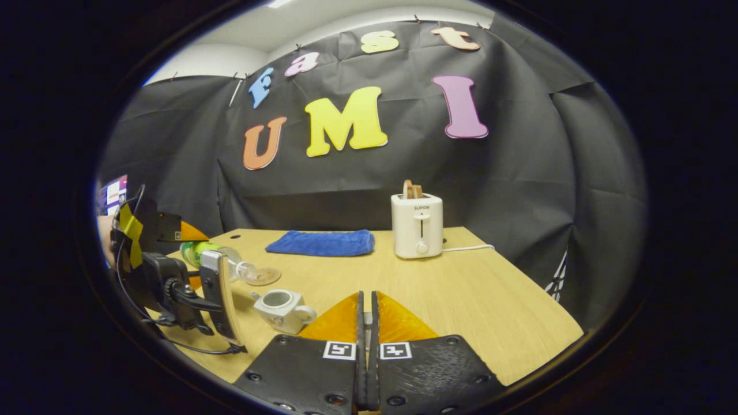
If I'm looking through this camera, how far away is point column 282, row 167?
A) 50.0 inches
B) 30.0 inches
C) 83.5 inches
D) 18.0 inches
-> B
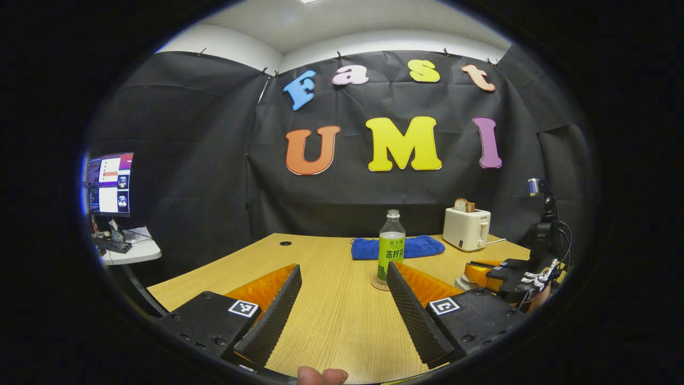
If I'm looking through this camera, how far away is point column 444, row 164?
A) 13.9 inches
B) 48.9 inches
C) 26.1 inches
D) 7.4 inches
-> C
